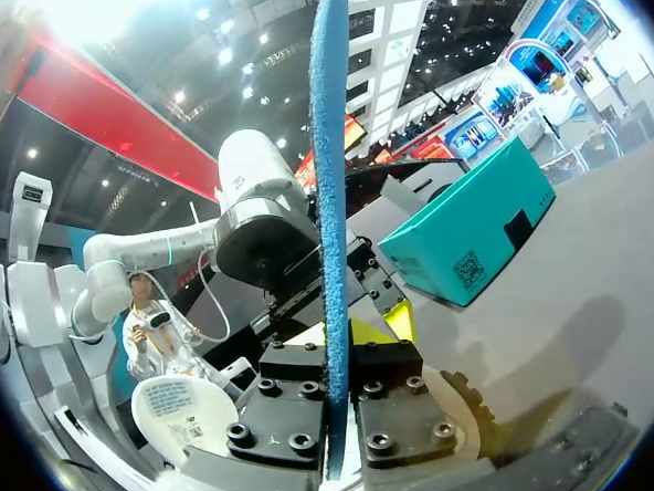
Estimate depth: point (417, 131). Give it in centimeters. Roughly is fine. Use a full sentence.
In camera coordinates, point (417, 131) has a depth of 697 centimeters.
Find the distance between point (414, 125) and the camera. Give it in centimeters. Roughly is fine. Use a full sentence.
The z-distance from the camera to point (414, 125) is 699 centimeters.
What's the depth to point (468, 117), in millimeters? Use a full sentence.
The range from the camera to point (468, 117) is 5830 millimeters.
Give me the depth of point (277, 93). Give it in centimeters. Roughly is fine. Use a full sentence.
The estimated depth of point (277, 93) from the camera is 526 centimeters.
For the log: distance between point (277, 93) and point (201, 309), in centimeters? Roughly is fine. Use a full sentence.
The distance separating point (277, 93) and point (201, 309) is roughly 556 centimeters.
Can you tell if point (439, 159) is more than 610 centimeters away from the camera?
No.
